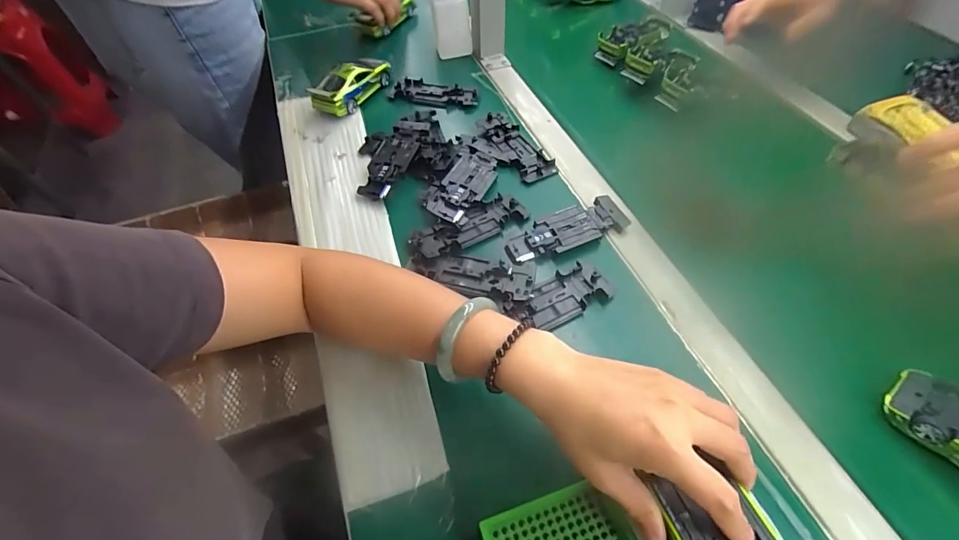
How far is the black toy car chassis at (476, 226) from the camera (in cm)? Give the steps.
Edges: (411, 252), (522, 205)
Real span ≈ 12.7 cm
Span in the image = √((522 − 411)² + (252 − 205)²) = 121 px
Focal length ≈ 440 px
Distance from the camera = focal length × real span / span in the image = 440 × 12.7 / 121 = 46.2 cm
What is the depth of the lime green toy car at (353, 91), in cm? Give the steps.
Edges: (319, 111), (383, 60)
Real span ≈ 11.5 cm
Span in the image = √((383 − 319)² + (111 − 60)²) = 82 px
Distance from the camera = focal length × real span / span in the image = 440 × 11.5 / 82 = 61.7 cm
